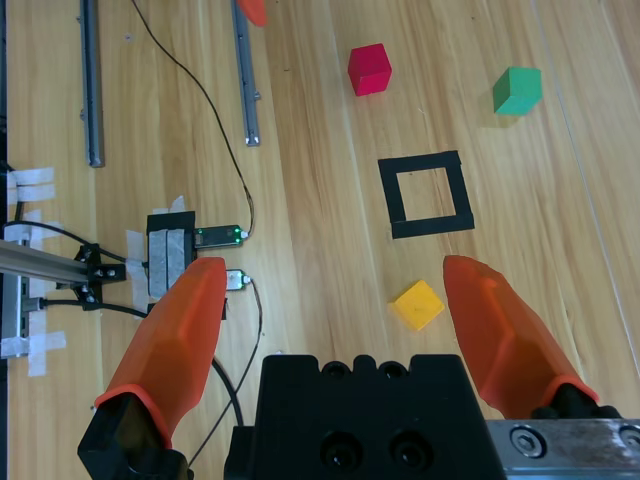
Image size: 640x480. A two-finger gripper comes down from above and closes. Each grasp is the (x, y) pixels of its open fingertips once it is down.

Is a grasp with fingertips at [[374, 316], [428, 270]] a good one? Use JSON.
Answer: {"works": true}

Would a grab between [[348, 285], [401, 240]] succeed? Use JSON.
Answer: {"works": false, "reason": "misses"}

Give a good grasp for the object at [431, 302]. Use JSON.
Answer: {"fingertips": [[378, 324], [445, 287]]}

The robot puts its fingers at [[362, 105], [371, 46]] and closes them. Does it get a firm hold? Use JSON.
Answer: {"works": true}

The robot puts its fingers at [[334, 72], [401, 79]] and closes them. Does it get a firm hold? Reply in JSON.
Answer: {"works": true}

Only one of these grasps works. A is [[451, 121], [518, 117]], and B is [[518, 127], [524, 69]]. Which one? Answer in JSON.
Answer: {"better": "B", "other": "finger_hits_object"}

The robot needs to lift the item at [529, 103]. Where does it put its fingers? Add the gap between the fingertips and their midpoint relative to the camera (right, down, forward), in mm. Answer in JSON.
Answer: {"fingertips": [[478, 94], [545, 96]], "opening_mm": 89, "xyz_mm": [248, -196, 499]}

